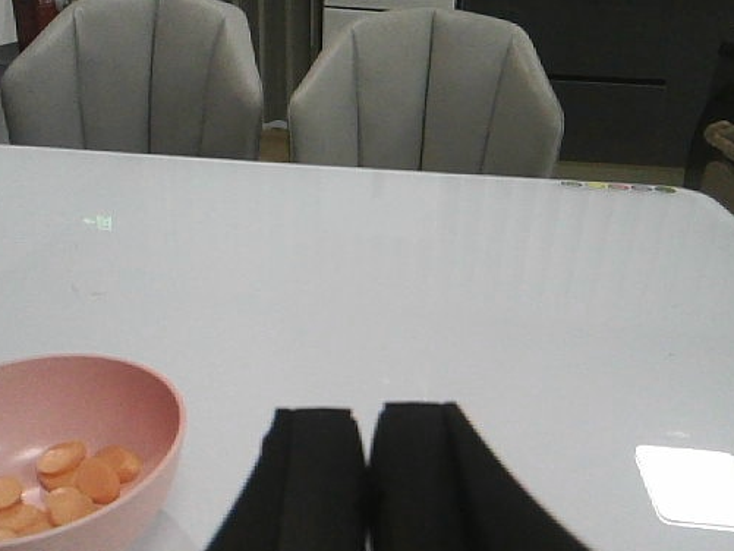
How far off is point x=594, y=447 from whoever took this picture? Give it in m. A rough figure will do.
0.43m
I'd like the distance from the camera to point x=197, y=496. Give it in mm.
373mm
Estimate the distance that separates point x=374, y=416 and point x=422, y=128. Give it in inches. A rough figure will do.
38in
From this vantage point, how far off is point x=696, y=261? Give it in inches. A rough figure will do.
27in
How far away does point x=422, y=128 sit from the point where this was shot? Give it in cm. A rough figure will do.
134cm
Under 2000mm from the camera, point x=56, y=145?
Yes
